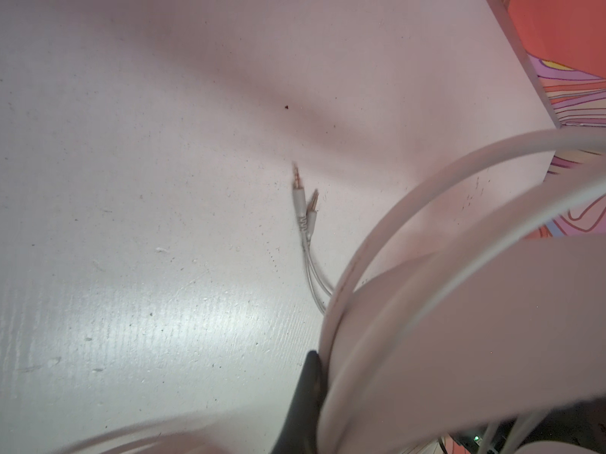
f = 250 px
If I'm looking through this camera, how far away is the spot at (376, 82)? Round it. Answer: 20 centimetres
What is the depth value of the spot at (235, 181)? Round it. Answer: 17 centimetres
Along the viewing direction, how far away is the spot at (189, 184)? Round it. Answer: 16 centimetres
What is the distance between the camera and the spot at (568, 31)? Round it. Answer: 29 centimetres
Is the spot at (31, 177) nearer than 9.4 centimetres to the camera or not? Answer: no
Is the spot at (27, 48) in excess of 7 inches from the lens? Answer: no
